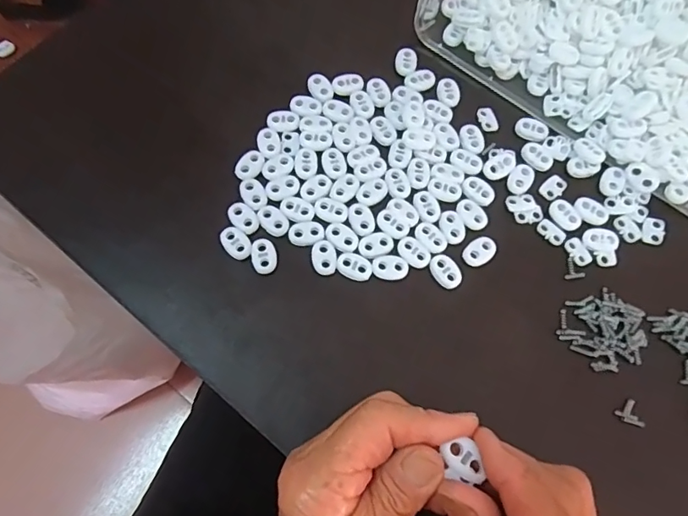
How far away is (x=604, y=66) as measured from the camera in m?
0.347

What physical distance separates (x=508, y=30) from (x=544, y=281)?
177 mm

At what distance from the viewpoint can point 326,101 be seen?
13.72 inches

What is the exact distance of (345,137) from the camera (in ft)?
1.115

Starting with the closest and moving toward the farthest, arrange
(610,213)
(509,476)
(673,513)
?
(509,476) → (673,513) → (610,213)

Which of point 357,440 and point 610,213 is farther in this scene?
point 610,213

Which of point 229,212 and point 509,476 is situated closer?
point 509,476

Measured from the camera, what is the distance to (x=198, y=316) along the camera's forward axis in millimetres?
296

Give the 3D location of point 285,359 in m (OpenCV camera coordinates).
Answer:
(-0.035, 0.060, 0.293)

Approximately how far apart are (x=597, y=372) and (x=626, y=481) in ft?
0.198

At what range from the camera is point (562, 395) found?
0.983 ft

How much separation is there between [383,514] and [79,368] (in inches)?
15.09

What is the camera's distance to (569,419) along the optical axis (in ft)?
0.970

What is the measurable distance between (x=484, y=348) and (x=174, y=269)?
19.5cm

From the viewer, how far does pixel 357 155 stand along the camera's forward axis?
33.5 centimetres

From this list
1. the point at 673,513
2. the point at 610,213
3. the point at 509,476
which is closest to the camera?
the point at 509,476

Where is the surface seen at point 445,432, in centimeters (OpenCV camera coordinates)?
(4.3, 7.4, 21.2)

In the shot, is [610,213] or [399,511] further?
[610,213]

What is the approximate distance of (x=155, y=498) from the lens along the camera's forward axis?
1.592 feet

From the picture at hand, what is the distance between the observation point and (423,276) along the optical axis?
1.025ft

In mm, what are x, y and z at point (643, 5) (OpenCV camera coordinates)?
(206, -174, 350)

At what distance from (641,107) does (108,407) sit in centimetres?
93.7

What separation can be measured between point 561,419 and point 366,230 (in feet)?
0.526
